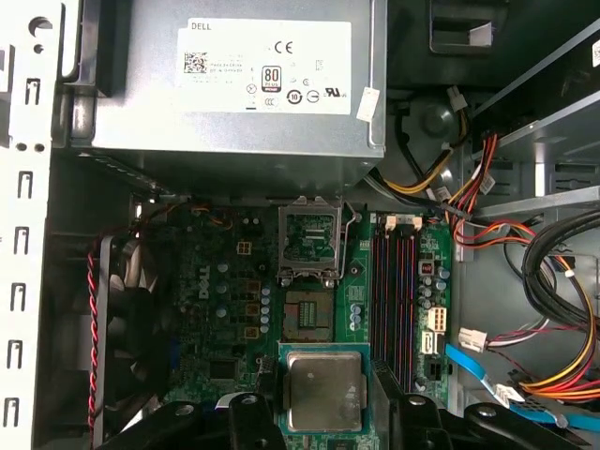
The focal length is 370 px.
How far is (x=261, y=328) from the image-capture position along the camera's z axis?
29.1 cm

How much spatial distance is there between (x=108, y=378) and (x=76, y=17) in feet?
0.509

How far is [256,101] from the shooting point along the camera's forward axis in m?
0.164

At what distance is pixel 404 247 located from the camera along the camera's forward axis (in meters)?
0.300

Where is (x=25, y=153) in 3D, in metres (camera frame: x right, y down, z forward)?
(-0.109, -0.030, 0.145)

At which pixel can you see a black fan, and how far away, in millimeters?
(123, 320), 185 millimeters

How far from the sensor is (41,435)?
6.00 inches

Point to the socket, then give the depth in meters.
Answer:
(309,314), 0.299 meters

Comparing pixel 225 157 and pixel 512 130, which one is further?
pixel 512 130

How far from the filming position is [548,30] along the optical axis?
0.668 ft

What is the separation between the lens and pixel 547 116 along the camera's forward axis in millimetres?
220

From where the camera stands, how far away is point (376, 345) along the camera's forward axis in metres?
0.295

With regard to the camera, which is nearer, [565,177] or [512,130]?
[512,130]

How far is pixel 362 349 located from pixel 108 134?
0.144 m

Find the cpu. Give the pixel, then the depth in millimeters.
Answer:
[323,388], 151 millimeters

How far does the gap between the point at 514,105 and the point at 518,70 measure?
0.121ft

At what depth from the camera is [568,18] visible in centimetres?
18.9

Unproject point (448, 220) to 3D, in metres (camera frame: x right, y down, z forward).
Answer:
(0.113, -0.007, 0.283)

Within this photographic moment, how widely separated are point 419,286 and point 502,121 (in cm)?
13.9

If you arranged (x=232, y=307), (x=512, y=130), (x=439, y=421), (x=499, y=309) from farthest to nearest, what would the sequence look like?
1. (x=499, y=309)
2. (x=232, y=307)
3. (x=512, y=130)
4. (x=439, y=421)

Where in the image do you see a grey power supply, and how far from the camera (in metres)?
[254,84], 0.164 metres
